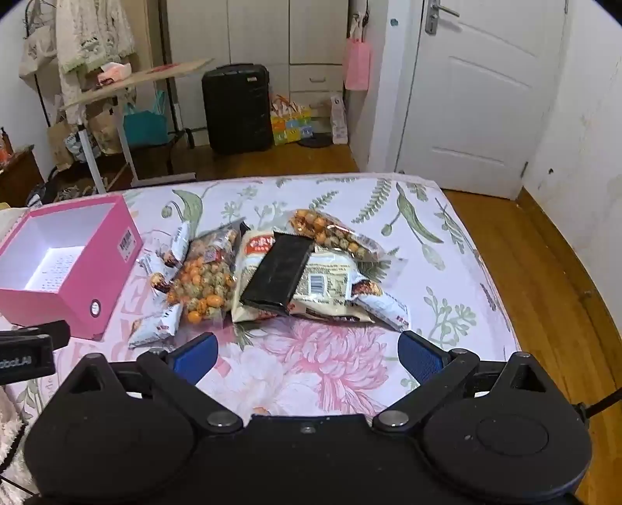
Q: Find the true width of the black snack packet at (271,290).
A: Just about 0.054 meters.
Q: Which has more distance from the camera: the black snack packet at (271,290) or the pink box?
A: The pink box is the more distant one.
